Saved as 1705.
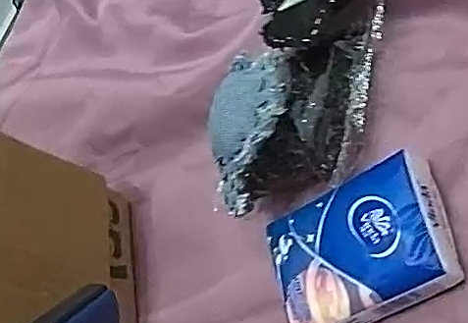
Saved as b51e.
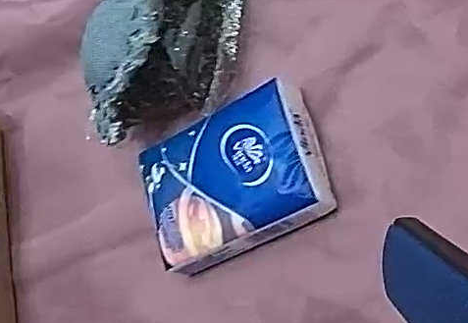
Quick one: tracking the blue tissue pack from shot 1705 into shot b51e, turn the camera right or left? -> Left
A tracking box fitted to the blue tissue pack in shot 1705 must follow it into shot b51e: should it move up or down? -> Up
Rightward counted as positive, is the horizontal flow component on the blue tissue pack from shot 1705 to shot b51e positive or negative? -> Negative
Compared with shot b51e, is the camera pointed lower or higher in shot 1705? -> Higher
